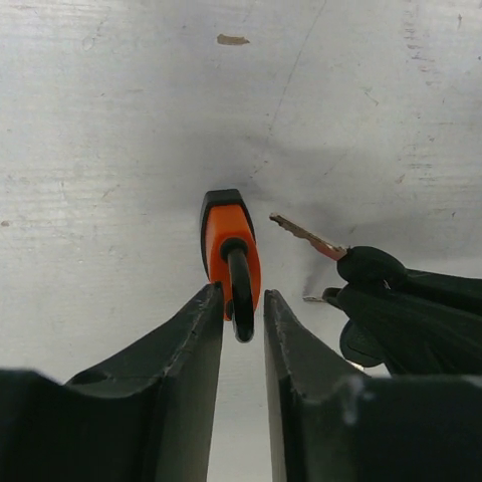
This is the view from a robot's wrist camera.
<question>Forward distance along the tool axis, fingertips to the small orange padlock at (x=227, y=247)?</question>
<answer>2.1 cm more.</answer>
